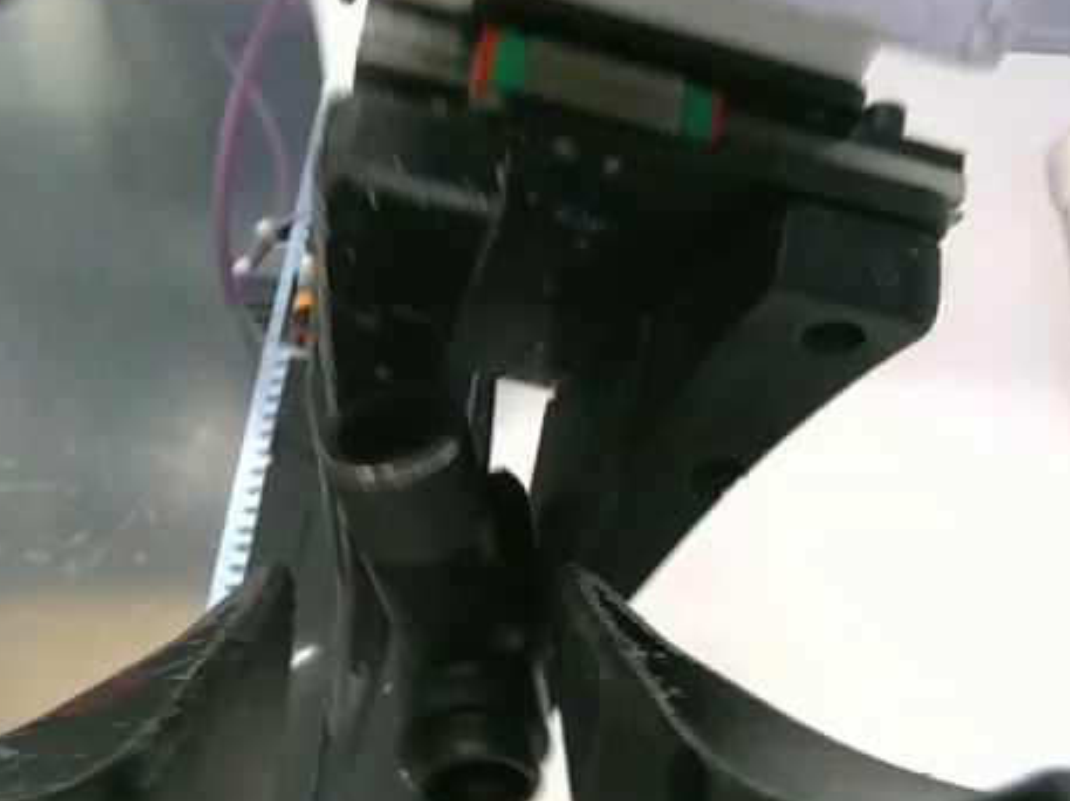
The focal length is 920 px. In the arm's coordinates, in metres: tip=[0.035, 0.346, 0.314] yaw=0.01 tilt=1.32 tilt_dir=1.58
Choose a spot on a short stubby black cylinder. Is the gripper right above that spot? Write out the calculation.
Short stubby black cylinder: pixel (441, 530)
Going straight down, the gripper lands at: (426, 586)
Gap right in the picture ~ 0.002 m
Gap up in the picture ~ -0.002 m
Picture right, in the arm's axes = (cos(yaw), sin(yaw)) = (cos(0.01), sin(0.01)) = (1.000, 0.010)
Picture up, in the arm's axes = (-sin(yaw), cos(yaw)) = (-0.010, 1.000)
Move = gap right * picture right + gap up * picture up = 0.002 * (1.000, 0.010) + (-0.002) * (-0.010, 1.000) = (0.002, -0.002) m
New position = tip + move = (0.035, 0.346) + (0.002, -0.002) = (0.037, 0.344) m
Length of the move = sqrt(0.002**2 + (-0.002)**2) = 0.003 m
Lined up (within 0.02 m)? 0.003 < 0.02, so yes
